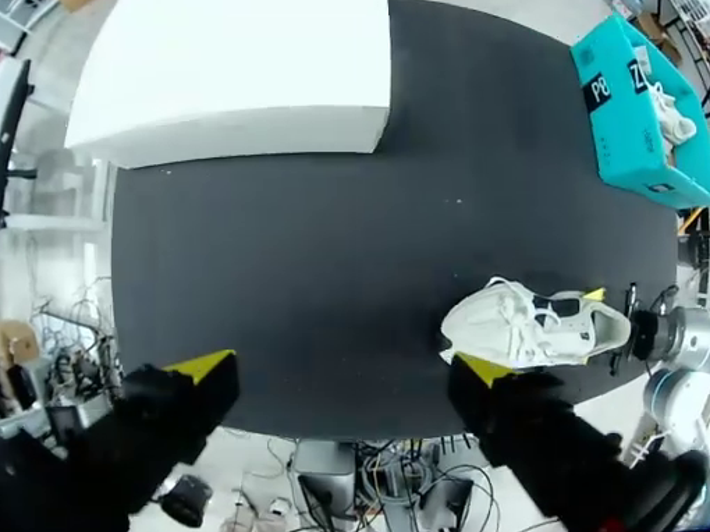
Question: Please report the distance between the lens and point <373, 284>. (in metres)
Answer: around 0.360 m

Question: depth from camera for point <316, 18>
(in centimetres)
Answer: around 19.6 cm

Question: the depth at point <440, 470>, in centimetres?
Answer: around 89.4 cm

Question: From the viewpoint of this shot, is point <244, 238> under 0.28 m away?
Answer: no

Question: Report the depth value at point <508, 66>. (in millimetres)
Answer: around 342 mm

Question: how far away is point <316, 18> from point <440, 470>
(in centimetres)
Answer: around 128.4 cm

